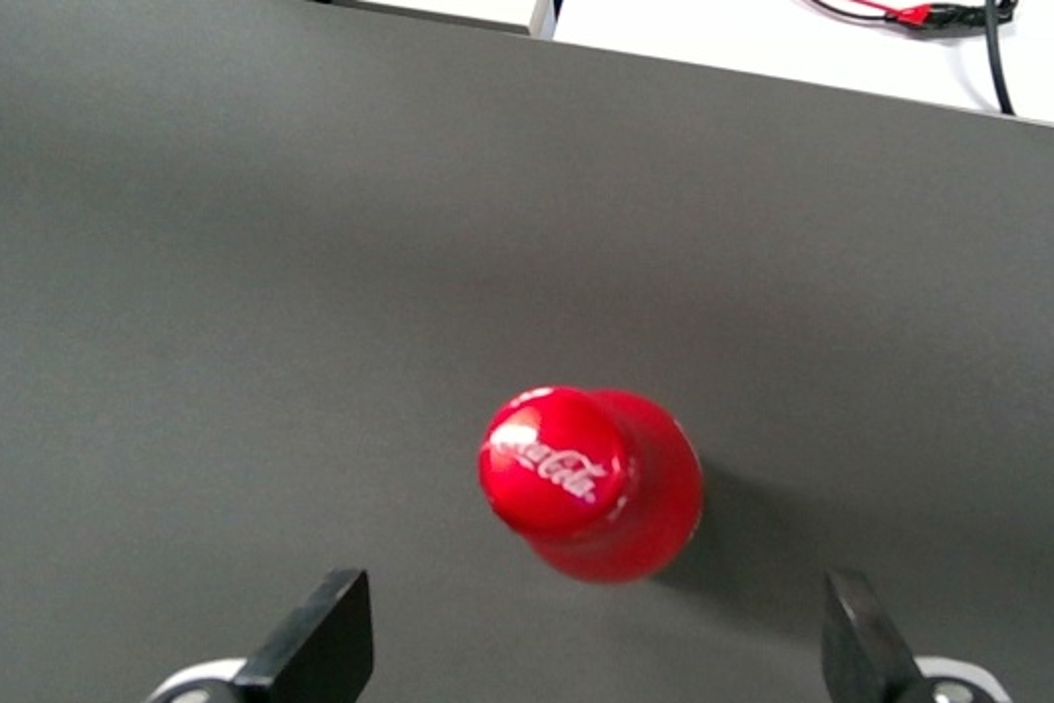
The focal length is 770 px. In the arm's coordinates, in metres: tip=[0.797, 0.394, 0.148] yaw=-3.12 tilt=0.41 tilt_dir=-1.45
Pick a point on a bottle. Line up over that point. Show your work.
Bottle: at (586, 482)
Where the gripper would land: (603, 576)
Error right in the image ~ 0.002 m
Error up in the image ~ 0.018 m
Image right, in the arm's axes = (cos(yaw), sin(yaw)) = (cos(-3.12), sin(-3.12)) = (-1.000, -0.022)
Image up, in the arm's axes = (-sin(yaw), cos(yaw)) = (0.022, -1.000)
Move = error right * image right + error up * image up = 0.002 * (-1.000, -0.022) + 0.018 * (0.022, -1.000) = (-0.002, -0.018) m
New position = tip + move = (0.797, 0.394) + (-0.002, -0.018) = (0.795, 0.376) m
Length of the move = sqrt((-0.002)**2 + (-0.018)**2) = 0.018 m
Lined up before moving (within 0.02 m)? 0.018 < 0.02, so yes
